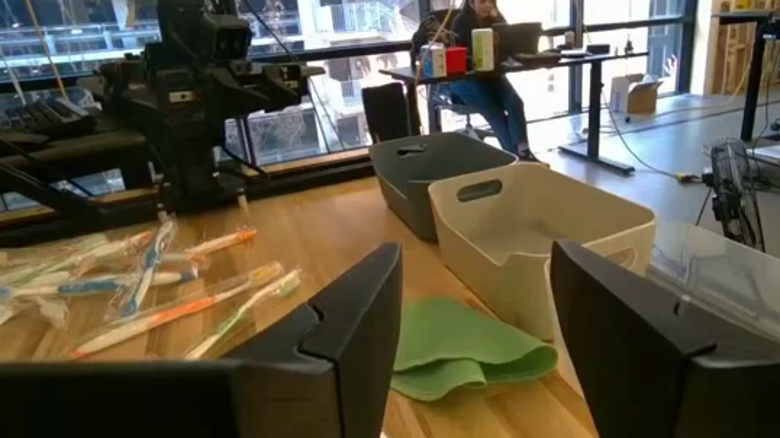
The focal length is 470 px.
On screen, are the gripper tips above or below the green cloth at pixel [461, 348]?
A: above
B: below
A
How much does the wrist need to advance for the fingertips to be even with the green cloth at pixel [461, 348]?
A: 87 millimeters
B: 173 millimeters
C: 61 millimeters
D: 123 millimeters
B
